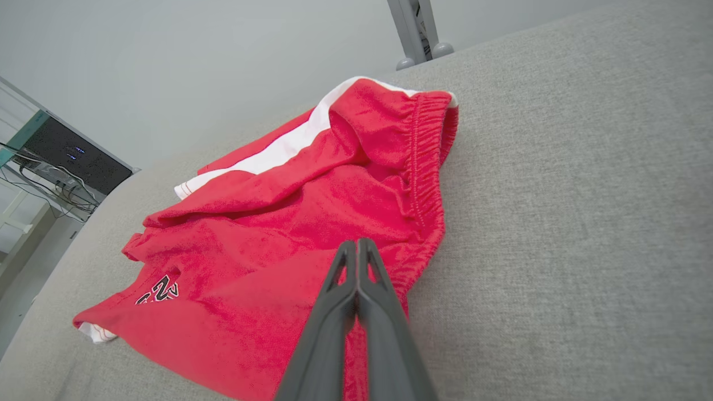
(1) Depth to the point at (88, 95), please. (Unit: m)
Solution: 0.694 m
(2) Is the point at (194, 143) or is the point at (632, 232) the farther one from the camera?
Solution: The point at (194, 143)
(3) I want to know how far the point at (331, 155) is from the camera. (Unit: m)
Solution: 0.206 m
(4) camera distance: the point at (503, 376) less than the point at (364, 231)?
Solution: Yes
